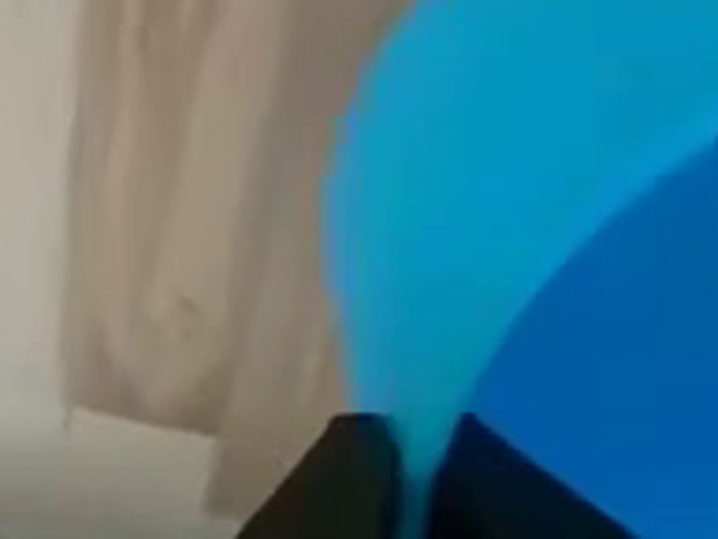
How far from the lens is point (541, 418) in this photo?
0.554ft

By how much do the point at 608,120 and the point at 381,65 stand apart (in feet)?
0.253

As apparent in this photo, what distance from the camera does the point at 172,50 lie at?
0.585 feet

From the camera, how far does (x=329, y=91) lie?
181 mm

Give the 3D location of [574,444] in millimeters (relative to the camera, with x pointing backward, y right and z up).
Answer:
(-167, 29, -24)

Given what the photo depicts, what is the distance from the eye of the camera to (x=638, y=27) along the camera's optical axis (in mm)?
113

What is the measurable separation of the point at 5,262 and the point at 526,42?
0.099 metres

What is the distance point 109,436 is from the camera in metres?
0.204

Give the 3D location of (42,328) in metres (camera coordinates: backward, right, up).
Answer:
(-0.196, -0.052, -0.010)

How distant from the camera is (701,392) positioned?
175 millimetres

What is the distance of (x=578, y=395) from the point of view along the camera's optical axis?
17.3 cm

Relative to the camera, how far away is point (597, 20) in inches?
4.84

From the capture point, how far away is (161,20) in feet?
0.579

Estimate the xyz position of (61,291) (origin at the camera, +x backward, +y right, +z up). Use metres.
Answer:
(-0.193, -0.048, -0.004)
